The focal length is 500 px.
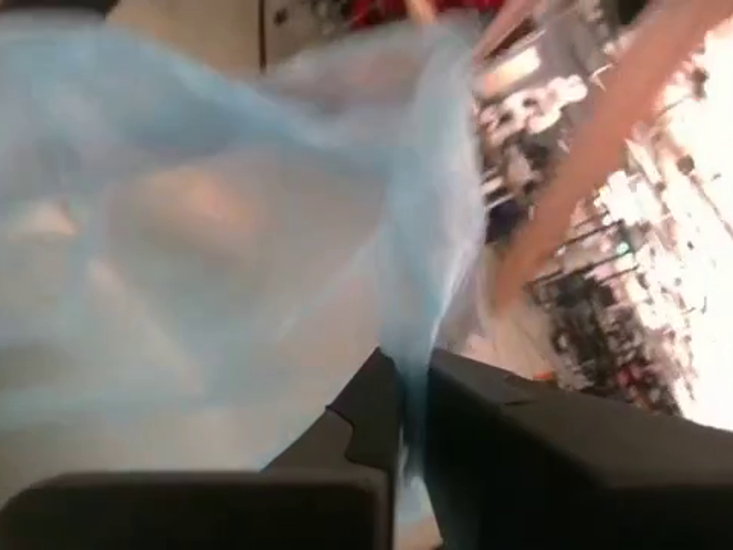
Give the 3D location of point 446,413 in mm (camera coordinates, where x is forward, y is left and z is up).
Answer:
(73, -12, -20)

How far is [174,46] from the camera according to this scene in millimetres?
2192

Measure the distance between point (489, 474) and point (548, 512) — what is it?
0.024 metres

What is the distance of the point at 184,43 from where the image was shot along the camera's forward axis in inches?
88.85

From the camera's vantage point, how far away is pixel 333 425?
0.070 m

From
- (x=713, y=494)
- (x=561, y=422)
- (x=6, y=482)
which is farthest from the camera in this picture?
(x=6, y=482)

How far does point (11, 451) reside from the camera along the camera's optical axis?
0.224m

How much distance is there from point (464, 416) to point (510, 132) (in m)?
3.508

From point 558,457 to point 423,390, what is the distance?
0.037 meters

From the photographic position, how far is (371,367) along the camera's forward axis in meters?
0.092

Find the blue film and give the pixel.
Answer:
(167, 229)

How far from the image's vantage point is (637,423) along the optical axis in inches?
2.14

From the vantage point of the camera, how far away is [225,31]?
2.657 metres

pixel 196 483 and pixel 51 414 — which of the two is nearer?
pixel 196 483

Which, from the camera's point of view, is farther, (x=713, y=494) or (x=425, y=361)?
(x=425, y=361)

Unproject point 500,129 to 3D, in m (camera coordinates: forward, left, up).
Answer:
(3.306, -0.883, 0.967)

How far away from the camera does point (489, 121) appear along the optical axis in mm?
3294
